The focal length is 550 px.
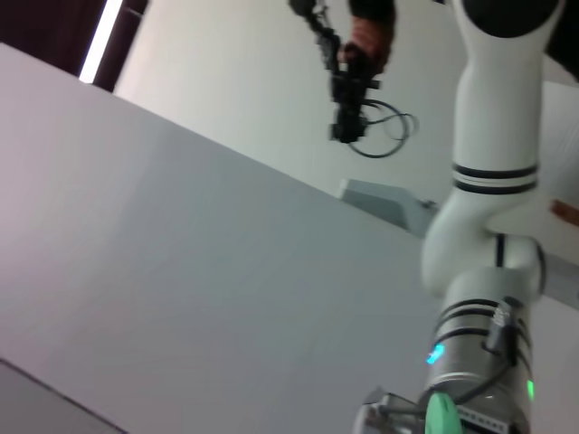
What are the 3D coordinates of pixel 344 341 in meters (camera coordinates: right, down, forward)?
(0.076, 0.152, 0.690)

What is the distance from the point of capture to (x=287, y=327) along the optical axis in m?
0.70

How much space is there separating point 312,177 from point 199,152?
6.854 ft

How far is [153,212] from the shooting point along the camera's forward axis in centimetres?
74.2

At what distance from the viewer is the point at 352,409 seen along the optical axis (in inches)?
27.01

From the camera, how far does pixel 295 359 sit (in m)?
0.70

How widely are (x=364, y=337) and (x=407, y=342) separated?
5.2cm

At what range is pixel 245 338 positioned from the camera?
0.71m

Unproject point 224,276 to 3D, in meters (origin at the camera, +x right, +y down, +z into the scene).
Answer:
(-0.077, 0.074, 0.721)

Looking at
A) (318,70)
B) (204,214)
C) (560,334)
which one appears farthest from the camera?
(318,70)

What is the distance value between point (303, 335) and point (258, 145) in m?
2.26

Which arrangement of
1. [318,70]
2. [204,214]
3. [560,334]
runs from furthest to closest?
[318,70]
[204,214]
[560,334]

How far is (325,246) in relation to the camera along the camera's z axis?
2.291 feet

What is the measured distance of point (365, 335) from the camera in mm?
685

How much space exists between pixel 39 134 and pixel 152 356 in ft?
1.14

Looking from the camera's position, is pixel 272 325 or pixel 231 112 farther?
pixel 231 112

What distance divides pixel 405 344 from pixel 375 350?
3.7 cm

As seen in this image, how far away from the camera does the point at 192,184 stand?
2.406ft

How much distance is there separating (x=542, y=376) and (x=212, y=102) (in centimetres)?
254.5

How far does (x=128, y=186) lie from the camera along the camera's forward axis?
2.457 feet

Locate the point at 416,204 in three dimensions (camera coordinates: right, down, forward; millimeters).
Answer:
(564, -64, 2340)

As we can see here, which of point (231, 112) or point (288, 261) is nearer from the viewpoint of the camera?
point (288, 261)

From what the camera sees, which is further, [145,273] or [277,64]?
[277,64]
